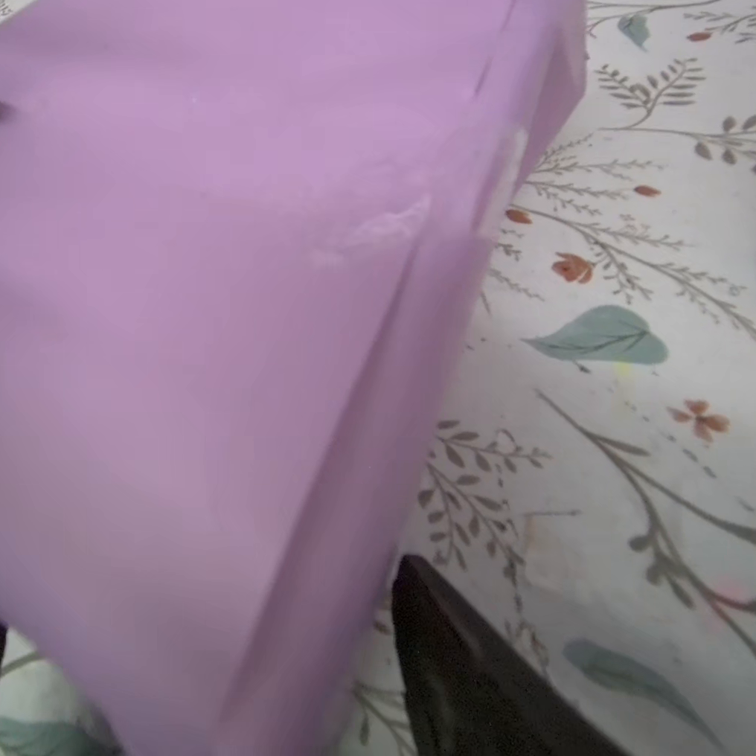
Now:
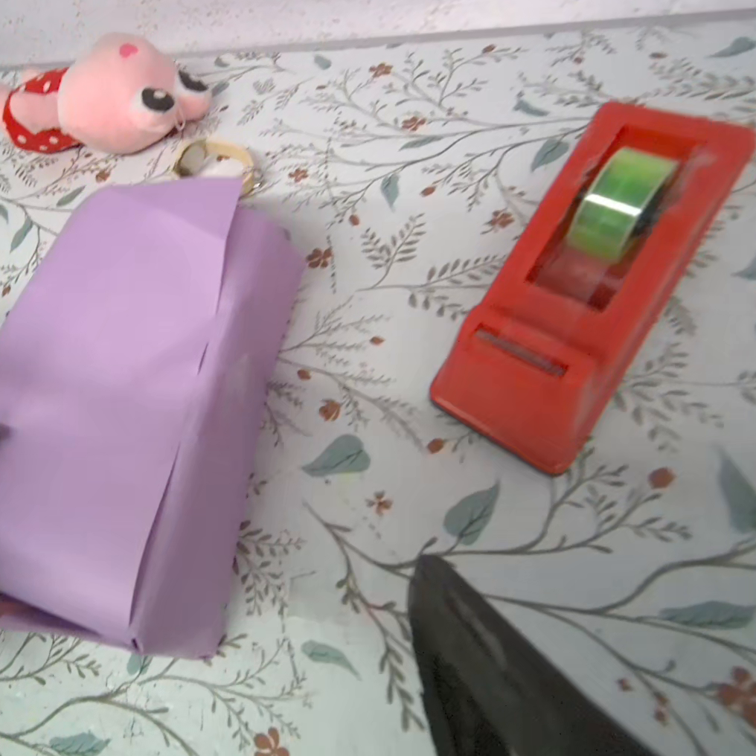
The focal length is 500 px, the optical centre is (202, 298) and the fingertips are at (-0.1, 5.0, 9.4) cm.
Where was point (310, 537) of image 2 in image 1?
[559, 451]
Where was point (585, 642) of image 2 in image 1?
out of view
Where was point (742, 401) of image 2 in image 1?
out of view
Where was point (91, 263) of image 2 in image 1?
out of view
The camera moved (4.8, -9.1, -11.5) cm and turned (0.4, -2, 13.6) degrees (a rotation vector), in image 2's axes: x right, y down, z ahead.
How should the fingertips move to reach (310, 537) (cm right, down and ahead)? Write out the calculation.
In image 1: (559, 451)
Lens distortion: small
Without the rotation = (559, 451) rotated by (-0.4, 2, -13.6) degrees = (614, 366)
Shift in x = 614 − 310 = 304 px
Pixels from centre = 614 − 202 = 412 px
Depth = (focal length × move right − pixels from centre × move ahead) / shift = (500 × 4.8 − 412 × (-11.5)) / 304 = (2400 − (-4738)) / 304 = 7138 / 304 = 23.5 cm
Right of the camera ≈ 5.1 cm
Down from the camera ≈ 10.5 cm
Offset = (right, down, depth) − fingertips = (5.1, 10.5, 23.5) − (-0.1, 5.0, 9.4) = (5.2, 5.5, 14.1) cm
Between the fingers? no
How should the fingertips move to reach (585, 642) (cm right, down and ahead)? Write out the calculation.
In image 1: out of view, so can't triangulate
Depth by eye ≈ 18.6 cm
Right of the camera ≈ 14.3 cm
Down from the camera ≈ 12.0 cm
Offset = (right, down, depth) − fingertips = (14.3, 12.0, 18.6) − (-0.1, 5.0, 9.4) = (14.4, 7.0, 9.2) cm
Between the fingers? no
